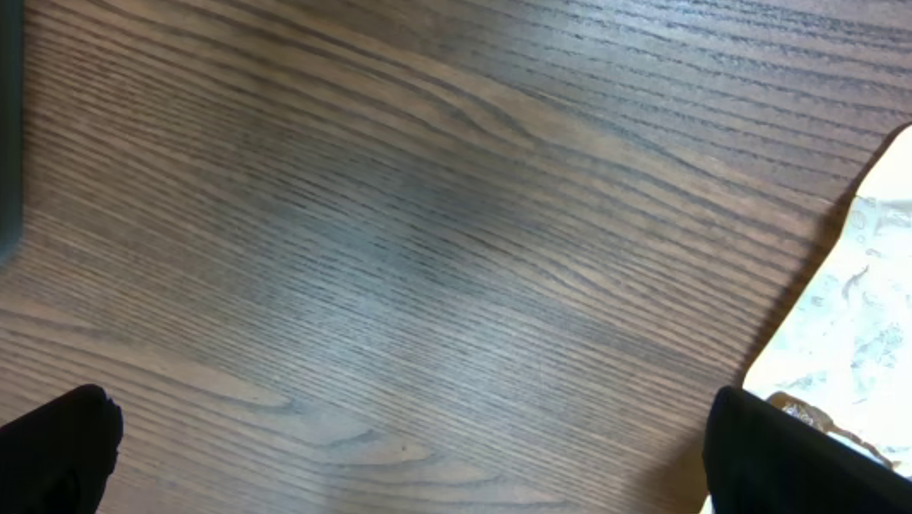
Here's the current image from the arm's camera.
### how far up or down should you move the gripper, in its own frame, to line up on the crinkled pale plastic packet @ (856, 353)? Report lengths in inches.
You'd move 2.1 inches down.

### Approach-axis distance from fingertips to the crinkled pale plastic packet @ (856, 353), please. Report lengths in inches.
3.2 inches forward.

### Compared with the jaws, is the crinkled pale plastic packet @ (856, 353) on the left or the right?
Right for the crinkled pale plastic packet @ (856, 353).

